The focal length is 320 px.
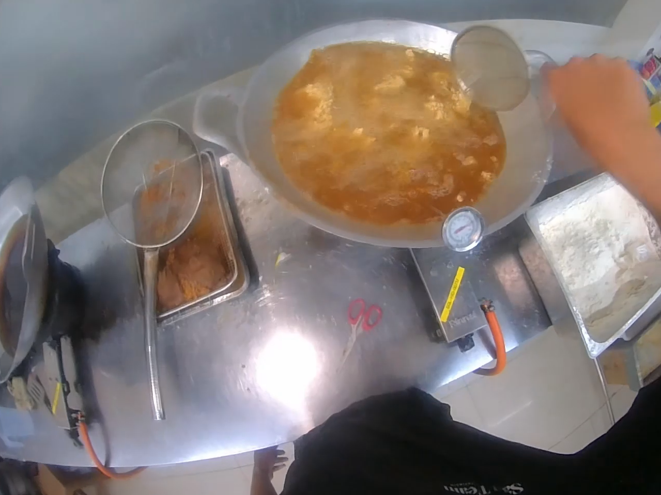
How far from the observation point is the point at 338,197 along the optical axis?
468 millimetres

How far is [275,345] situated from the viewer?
63.0 cm

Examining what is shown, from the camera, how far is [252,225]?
0.721 metres

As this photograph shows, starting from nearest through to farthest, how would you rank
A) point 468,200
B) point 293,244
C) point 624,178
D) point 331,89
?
point 624,178
point 468,200
point 331,89
point 293,244

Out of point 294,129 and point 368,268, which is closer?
point 294,129

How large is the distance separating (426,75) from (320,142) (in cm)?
25.3

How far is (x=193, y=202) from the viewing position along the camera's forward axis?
716 mm

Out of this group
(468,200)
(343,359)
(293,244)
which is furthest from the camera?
(293,244)

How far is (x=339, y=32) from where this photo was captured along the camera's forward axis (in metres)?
0.557

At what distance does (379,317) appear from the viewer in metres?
0.630

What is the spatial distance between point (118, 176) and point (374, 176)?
687 millimetres

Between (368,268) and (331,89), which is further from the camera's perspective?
(368,268)

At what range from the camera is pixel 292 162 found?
489 millimetres

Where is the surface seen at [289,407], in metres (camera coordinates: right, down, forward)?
(-0.092, 0.327, 0.593)

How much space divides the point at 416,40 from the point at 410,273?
0.504 meters

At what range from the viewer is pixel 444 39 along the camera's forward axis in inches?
20.53

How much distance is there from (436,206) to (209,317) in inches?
20.89

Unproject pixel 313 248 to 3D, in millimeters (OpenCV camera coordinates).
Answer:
(-36, 2, 687)

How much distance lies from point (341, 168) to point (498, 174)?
0.863 ft

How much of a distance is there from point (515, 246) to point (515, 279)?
0.092 meters

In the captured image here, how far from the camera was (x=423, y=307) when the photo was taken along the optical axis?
0.643 metres

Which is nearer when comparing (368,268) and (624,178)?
(624,178)

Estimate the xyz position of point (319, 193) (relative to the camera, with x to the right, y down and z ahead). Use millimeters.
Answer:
(-17, -80, 471)
